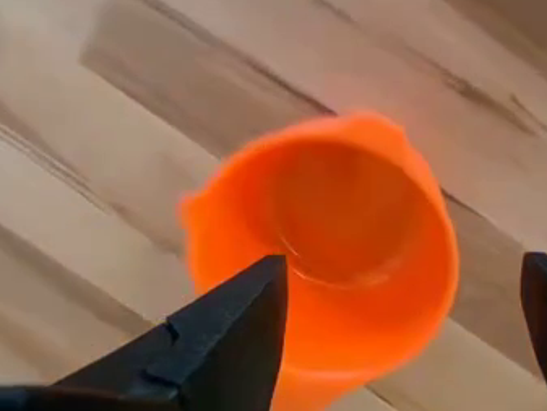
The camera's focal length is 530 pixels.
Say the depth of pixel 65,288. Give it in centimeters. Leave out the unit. 26.4
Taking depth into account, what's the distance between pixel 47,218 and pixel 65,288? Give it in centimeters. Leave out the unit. 3.5
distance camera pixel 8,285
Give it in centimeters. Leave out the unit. 27.2
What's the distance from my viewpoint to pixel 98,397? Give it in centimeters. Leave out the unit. 4.5
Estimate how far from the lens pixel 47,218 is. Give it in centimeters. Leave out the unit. 25.3
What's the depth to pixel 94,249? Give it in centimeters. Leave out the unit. 25.3
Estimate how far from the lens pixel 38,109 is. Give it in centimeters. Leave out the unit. 23.5
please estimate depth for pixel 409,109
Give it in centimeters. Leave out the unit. 19.4
